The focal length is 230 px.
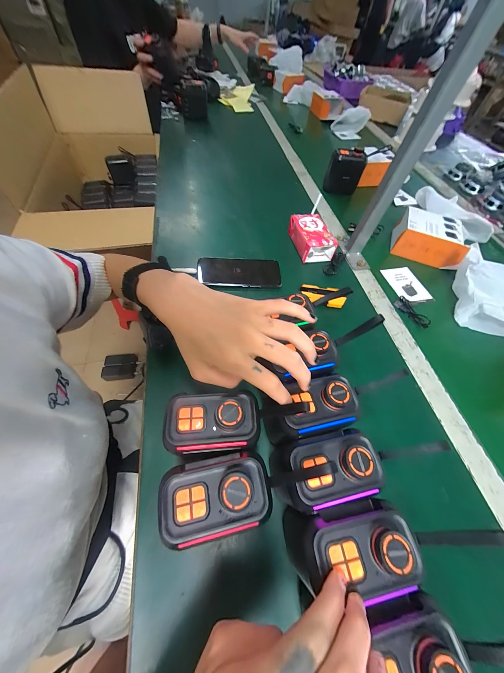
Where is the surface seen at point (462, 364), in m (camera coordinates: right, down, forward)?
(0.436, 0.057, 0.470)

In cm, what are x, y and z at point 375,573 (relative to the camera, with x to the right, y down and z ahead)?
(8.9, 16.9, 16.2)

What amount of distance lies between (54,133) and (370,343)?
4.375ft

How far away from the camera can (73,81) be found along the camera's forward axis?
77.7 cm

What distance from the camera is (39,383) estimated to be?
0.189 meters

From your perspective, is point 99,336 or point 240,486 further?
point 99,336

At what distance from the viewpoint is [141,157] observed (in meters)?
0.914

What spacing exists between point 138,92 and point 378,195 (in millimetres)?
1014

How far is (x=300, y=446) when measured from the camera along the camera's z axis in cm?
20.2

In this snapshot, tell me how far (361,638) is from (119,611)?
1.126ft

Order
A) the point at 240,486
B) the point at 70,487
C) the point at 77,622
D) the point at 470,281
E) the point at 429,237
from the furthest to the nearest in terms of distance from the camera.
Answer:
the point at 429,237 → the point at 470,281 → the point at 77,622 → the point at 70,487 → the point at 240,486

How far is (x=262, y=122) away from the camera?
87.5 centimetres

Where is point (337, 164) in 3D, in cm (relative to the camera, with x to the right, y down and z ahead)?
(22.4, -44.7, 59.0)

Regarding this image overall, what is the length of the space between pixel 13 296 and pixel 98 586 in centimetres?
35.9

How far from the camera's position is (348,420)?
21.9cm

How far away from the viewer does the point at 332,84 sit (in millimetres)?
1195

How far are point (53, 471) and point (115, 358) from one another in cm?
106.1

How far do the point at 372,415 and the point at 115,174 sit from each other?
1.251 meters

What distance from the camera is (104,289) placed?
0.289 m

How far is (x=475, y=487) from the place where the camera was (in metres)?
0.280

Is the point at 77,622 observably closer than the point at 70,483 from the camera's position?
No

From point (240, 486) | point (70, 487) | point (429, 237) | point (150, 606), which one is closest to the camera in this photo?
point (240, 486)

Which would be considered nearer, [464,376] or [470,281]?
[470,281]
